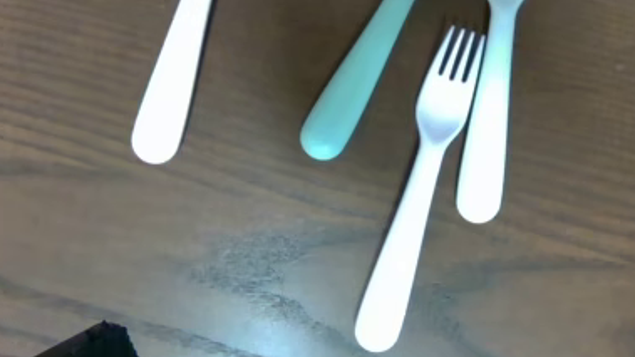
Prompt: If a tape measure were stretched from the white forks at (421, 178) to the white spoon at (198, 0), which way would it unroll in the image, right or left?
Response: left

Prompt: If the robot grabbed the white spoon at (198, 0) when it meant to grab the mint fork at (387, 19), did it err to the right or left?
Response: left

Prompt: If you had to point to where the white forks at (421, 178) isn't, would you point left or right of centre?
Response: left

